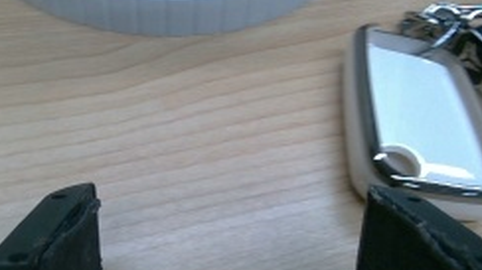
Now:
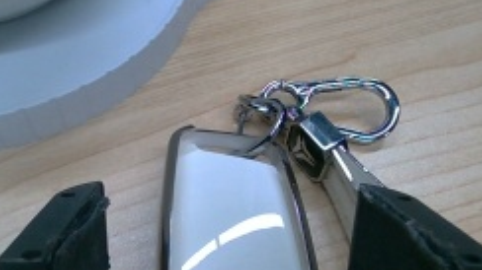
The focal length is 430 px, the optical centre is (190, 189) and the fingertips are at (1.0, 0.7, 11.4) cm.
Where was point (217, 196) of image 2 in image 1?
[399, 83]
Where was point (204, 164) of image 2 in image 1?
[384, 57]
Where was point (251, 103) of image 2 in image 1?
[420, 15]
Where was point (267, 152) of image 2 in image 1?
[438, 55]
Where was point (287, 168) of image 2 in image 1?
[457, 69]
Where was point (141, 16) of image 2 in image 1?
out of view
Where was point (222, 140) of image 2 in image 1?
[395, 43]
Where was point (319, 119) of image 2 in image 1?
out of view
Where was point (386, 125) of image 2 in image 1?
out of view
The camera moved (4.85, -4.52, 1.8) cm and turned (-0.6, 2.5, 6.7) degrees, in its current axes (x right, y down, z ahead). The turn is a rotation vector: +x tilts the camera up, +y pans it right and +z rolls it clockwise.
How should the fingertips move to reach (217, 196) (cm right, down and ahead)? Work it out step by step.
In image 1: (399, 83)
Lens distortion: small
Without the rotation = (399, 83) rotated by (0.6, -2.5, -6.7) degrees = (363, 58)
Shift in x = 363 - 217 = 146 px
Pixels from centre = 363 - 190 = 173 px
Depth = (focal length * move right - pixels from centre * move ahead) / shift = (430 * 4.85 - 173 * 1.8) / 146 = (2085.5 - 311.4) / 146 = 1774.1 / 146 = 12.2 cm
Right of the camera = (x - centre x) * depth / focal length = (217 - 190) * 12.2 / 430 = 0.8 cm
Down from the camera = (y - centre y) * depth / focal length = (196 - 189) * 12.2 / 430 = 0.2 cm
Offset = (right, down, depth) - fingertips = (0.8, 0.2, 12.2) - (1.0, 0.7, 11.4) = (-0.2, -0.5, 0.8) cm
Is that point where the fingertips would close? maybe
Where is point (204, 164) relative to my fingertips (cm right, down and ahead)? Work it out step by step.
In image 1: (384, 57)
Lens distortion: small
Without the rotation = (384, 57) rotated by (0.6, -2.5, -6.7) degrees = (346, 34)
Shift in x = 346 - 204 = 142 px
Pixels from centre = 346 - 190 = 156 px
Depth = (focal length * move right - pixels from centre * move ahead) / shift = (430 * 4.85 - 156 * 1.8) / 142 = (2085.5 - 280.8) / 142 = 1804.7 / 142 = 12.7 cm
Right of the camera = (x - centre x) * depth / focal length = (204 - 190) * 12.7 / 430 = 0.4 cm
Down from the camera = (y - centre y) * depth / focal length = (164 - 189) * 12.7 / 430 = -0.7 cm
Offset = (right, down, depth) - fingertips = (0.4, -0.7, 12.7) - (1.0, 0.7, 11.4) = (-0.6, -1.4, 1.3) cm
Is that point where the fingertips would close? no
